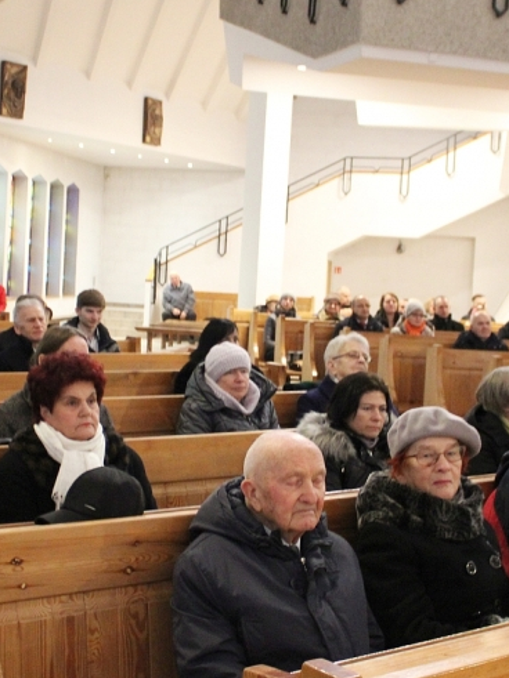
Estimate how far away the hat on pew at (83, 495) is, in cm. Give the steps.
Opposite edges: (35, 519), (144, 508)
Physical span ≈ 22.4 cm
Span in the image = √((144 - 35)² + (519 - 508)²) = 110 px
Focal length ≈ 1130 px
Depth = focal length · physical span / span in the image = 1130 · 22.4 / 110 = 230.1 cm
